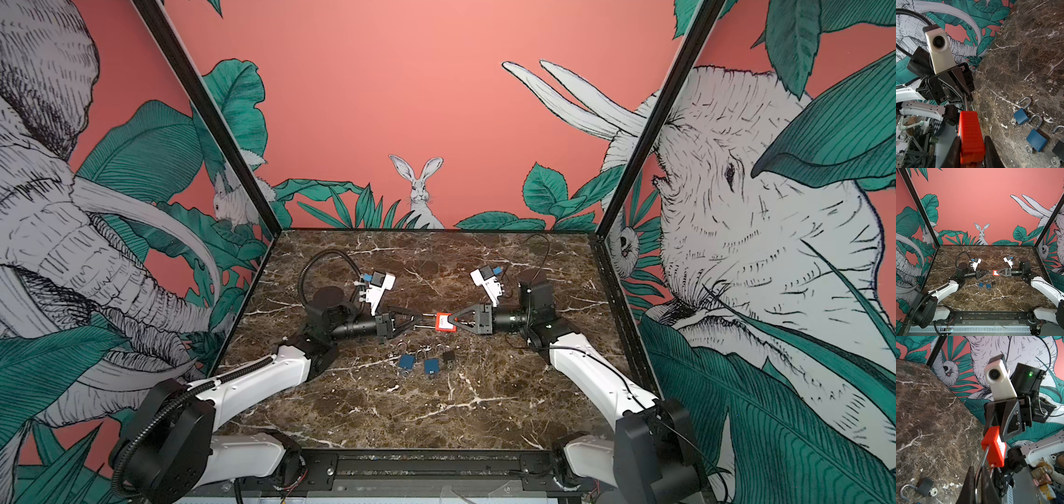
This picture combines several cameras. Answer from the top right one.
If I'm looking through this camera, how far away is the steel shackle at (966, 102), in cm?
Roughly 14.5 cm from the viewpoint.
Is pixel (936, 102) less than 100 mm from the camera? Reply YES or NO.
NO
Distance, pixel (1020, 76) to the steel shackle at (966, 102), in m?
Somewhere around 0.291 m.
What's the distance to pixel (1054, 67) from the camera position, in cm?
I'd estimate 29.3 cm.
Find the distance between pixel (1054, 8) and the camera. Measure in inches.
Depth: 14.8 in.
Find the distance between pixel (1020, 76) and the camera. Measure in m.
Approximately 0.374 m.
